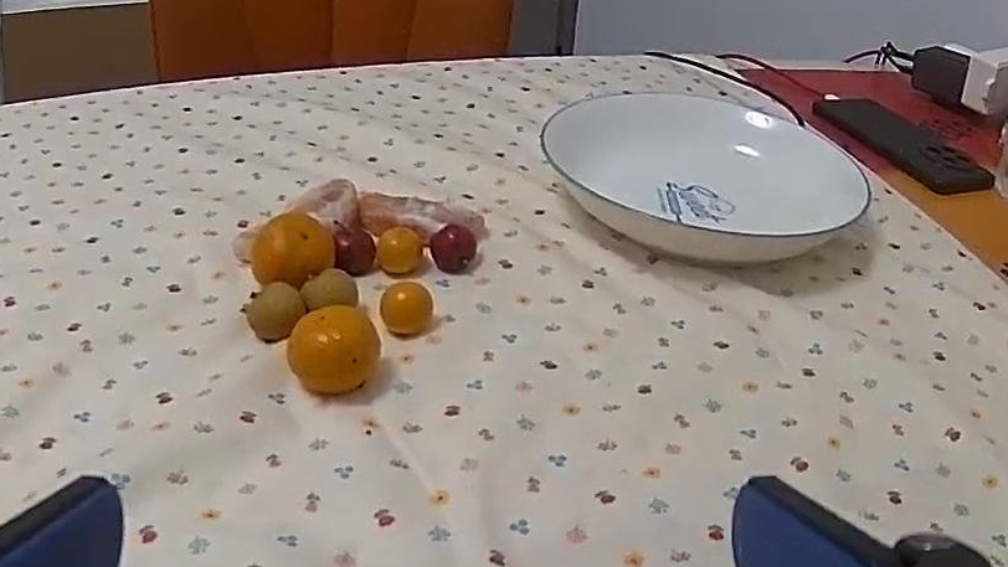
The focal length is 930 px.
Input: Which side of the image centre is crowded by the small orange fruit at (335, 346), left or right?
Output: left
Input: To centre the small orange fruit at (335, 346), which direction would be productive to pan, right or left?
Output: left
